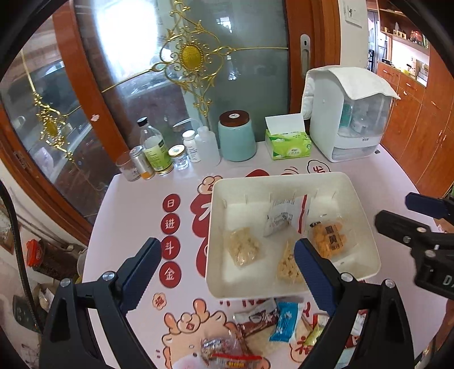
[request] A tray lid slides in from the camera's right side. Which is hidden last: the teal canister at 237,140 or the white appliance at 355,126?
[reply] The teal canister.
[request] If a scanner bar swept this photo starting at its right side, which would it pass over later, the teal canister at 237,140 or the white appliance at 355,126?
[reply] The teal canister.
